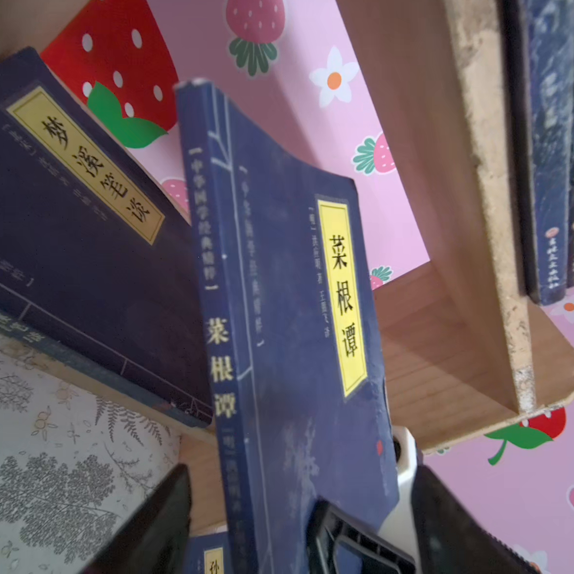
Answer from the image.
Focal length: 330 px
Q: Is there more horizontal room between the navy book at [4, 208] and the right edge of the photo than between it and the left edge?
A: yes
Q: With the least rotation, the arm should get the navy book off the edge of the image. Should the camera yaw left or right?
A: right
